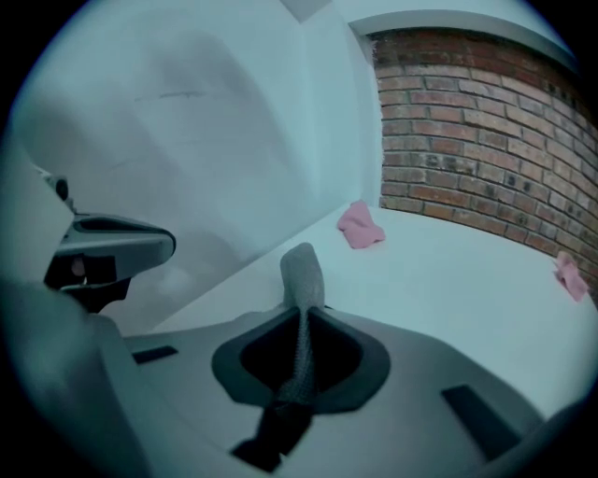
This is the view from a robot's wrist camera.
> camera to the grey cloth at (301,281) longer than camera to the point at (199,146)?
No
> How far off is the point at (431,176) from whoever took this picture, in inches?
In camera coordinates, the point at (431,176) has a depth of 14.9in.
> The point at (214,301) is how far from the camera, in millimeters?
From where the picture was taken, the point at (214,301) is about 157mm away.
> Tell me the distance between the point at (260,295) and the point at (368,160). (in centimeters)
The direct distance between the point at (260,295) and the point at (368,160) works out to 47.1cm.
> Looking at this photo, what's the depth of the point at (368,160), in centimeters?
The depth of the point at (368,160) is 39.4cm.
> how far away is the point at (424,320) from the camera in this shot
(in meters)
The estimated depth of the point at (424,320) from the camera is 0.103m.
